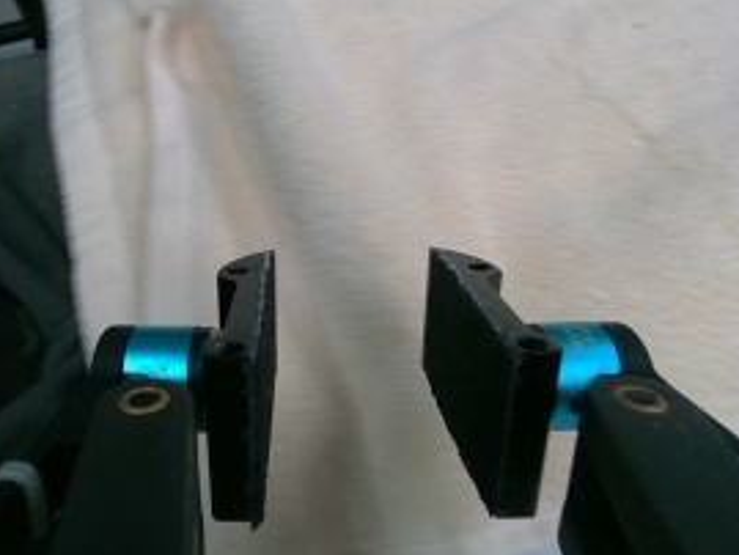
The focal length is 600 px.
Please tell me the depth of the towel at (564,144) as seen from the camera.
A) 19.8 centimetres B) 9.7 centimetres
A
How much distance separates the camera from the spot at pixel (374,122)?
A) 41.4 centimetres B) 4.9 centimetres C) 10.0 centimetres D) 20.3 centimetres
D
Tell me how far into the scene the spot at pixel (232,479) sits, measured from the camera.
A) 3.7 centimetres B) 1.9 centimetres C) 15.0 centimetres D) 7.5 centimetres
D
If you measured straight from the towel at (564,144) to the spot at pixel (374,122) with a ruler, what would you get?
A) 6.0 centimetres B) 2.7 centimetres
A
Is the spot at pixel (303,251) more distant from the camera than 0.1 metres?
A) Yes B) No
A
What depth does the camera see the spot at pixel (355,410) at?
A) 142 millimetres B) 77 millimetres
A
